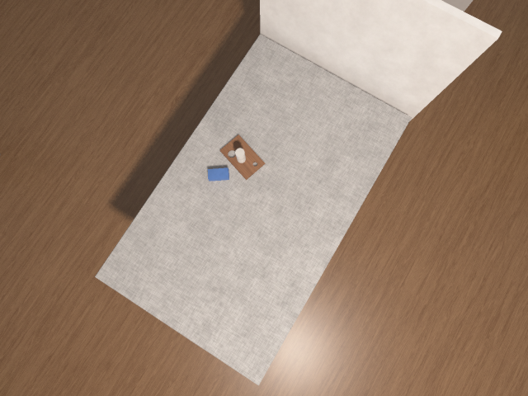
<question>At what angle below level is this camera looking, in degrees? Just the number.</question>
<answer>80</answer>
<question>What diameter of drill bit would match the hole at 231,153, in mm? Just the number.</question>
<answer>27</answer>
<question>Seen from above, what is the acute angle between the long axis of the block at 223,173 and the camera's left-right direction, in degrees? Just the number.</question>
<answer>4</answer>
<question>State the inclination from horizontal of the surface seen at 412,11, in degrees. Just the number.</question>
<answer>90</answer>
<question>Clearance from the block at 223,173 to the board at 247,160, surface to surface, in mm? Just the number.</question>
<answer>19</answer>
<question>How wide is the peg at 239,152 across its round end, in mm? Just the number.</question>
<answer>28</answer>
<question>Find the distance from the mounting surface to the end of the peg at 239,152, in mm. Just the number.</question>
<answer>66</answer>
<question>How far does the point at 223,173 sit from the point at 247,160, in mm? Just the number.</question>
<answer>86</answer>
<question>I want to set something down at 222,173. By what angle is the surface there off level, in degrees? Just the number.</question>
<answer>2</answer>
